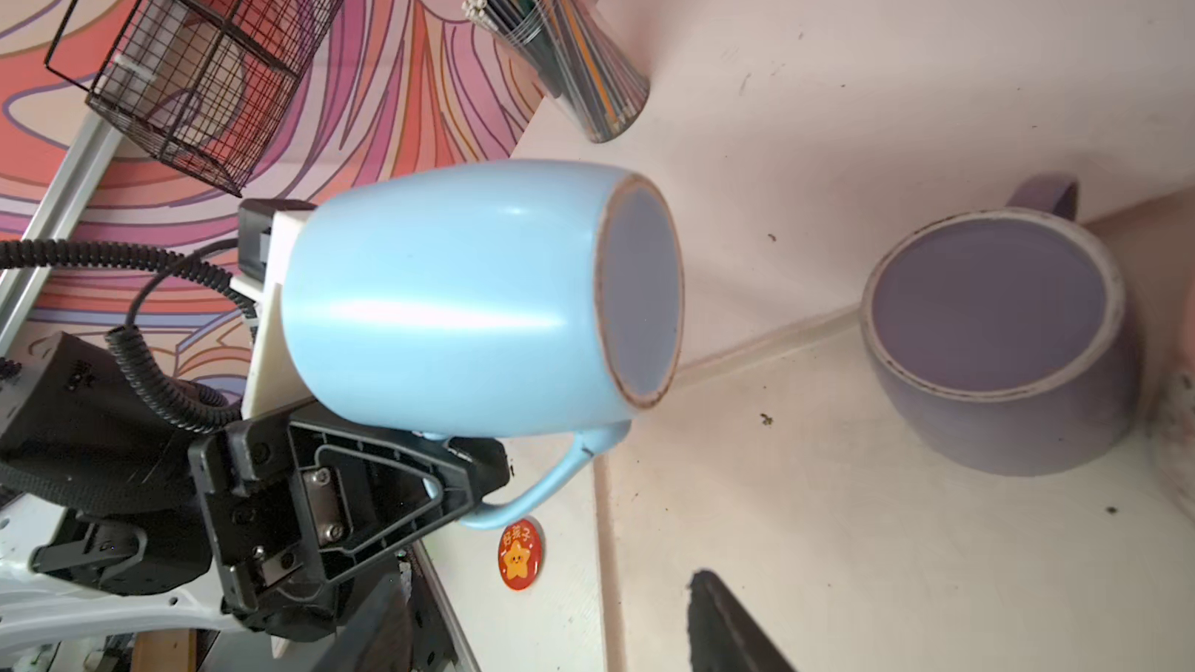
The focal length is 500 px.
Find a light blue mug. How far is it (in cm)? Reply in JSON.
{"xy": [486, 294], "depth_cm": 11.8}
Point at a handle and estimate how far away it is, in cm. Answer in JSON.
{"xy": [1048, 193], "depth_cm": 20.2}
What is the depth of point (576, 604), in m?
0.353
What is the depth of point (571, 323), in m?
0.109
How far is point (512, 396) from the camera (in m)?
0.124
